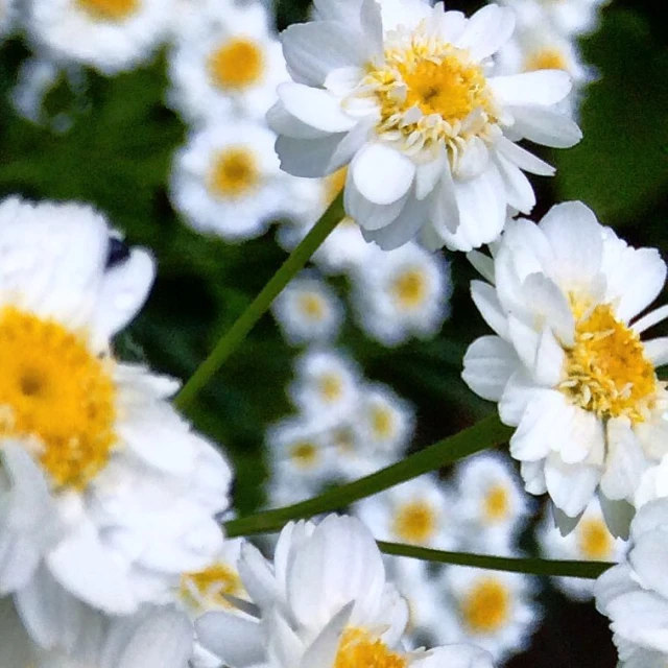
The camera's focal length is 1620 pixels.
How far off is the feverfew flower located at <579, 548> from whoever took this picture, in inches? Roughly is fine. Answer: 10 in.
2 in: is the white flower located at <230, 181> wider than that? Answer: No.
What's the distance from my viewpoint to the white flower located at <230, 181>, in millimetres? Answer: 231 mm.
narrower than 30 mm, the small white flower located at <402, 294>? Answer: Yes.
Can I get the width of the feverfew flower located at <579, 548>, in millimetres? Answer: 16 mm.
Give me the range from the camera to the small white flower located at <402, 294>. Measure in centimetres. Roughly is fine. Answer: 25 cm.
